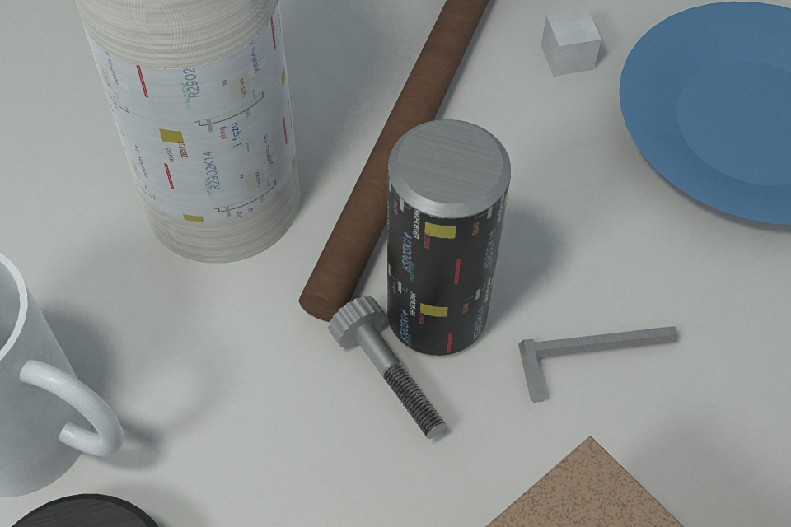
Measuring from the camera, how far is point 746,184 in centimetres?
61.2

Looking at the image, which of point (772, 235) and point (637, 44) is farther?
point (637, 44)

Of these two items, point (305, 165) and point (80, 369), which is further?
point (305, 165)

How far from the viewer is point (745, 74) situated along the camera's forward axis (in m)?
0.658

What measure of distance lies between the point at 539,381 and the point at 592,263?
0.278 feet

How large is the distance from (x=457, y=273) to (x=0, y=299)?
0.689 ft

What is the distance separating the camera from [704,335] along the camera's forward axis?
56.4 cm

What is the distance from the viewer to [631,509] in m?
0.414

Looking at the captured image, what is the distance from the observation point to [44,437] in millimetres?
486

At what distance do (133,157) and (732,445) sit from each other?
330 millimetres

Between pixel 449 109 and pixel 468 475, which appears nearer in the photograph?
pixel 468 475

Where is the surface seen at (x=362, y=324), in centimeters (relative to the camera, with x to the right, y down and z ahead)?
(-1.7, 3.1, 54.3)

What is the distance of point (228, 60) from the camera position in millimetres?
461

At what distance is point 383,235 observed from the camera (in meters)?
0.596

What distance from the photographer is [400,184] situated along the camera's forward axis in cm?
45.1

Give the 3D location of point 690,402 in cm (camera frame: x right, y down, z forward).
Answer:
(15.1, 7.1, 54.4)

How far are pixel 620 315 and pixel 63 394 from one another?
290 millimetres
